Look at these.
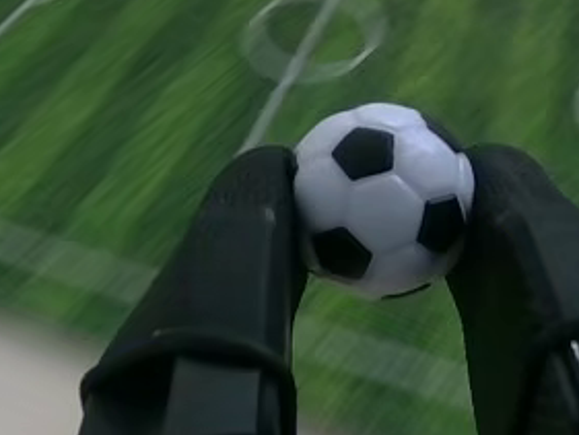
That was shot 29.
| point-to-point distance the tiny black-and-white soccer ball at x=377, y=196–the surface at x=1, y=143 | 5 inches |
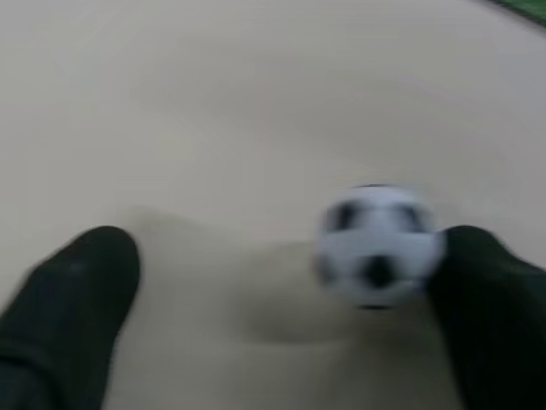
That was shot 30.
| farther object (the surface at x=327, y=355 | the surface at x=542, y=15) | the surface at x=542, y=15 |
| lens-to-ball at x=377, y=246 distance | 4 inches |
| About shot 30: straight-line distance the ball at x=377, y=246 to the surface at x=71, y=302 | 2 inches |
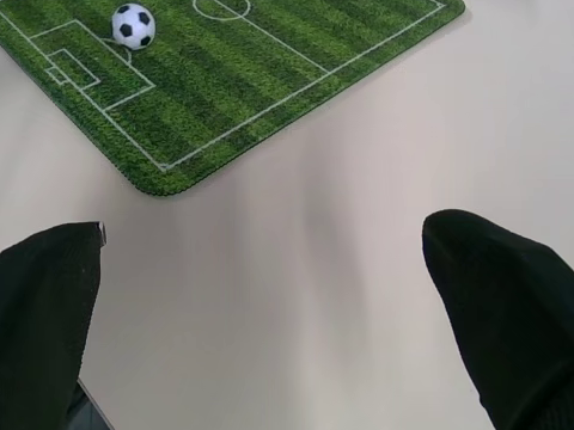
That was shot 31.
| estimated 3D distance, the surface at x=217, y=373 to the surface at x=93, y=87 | 6 inches |
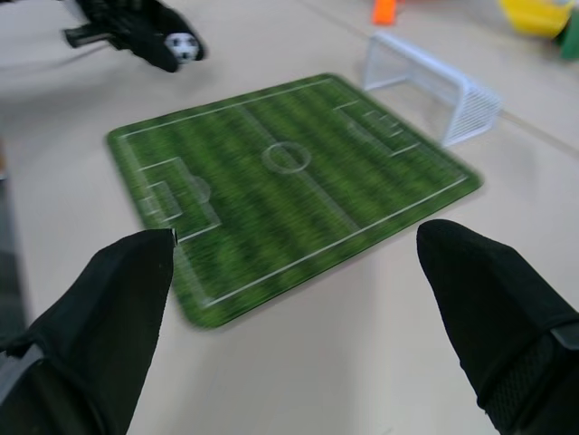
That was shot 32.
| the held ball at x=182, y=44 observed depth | 12 inches |
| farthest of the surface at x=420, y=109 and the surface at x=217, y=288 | the surface at x=420, y=109 |
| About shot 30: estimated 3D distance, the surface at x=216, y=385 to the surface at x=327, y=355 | 1 inch |
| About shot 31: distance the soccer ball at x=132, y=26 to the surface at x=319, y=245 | 6 inches |
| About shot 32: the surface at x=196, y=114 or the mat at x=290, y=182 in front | the mat at x=290, y=182 |
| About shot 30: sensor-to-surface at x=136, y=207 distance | 5 inches |
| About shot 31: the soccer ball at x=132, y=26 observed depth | 10 inches |
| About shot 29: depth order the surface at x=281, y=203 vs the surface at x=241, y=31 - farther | the surface at x=241, y=31 |
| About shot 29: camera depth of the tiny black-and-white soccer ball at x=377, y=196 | 3 inches |
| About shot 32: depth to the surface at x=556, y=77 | 16 inches |
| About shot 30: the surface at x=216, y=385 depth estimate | 4 inches |
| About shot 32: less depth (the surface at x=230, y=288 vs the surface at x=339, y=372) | the surface at x=339, y=372 |
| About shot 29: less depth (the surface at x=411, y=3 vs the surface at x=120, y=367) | the surface at x=120, y=367 |
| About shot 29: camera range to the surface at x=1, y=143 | 7 inches |
